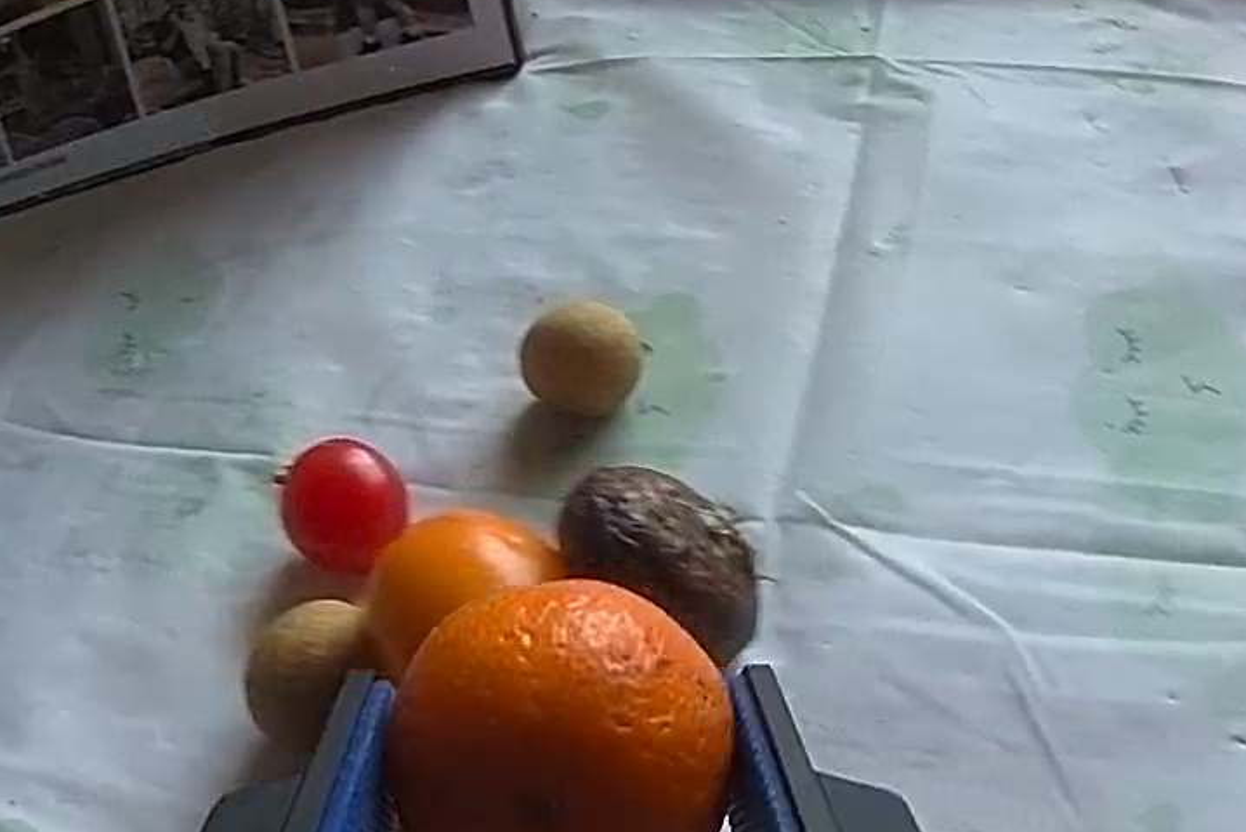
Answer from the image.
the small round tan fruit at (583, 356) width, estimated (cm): 2.6
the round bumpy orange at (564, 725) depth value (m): 0.100
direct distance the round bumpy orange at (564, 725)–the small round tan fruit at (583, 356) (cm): 13.4
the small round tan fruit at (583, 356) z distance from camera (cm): 22.7
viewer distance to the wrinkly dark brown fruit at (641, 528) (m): 0.167
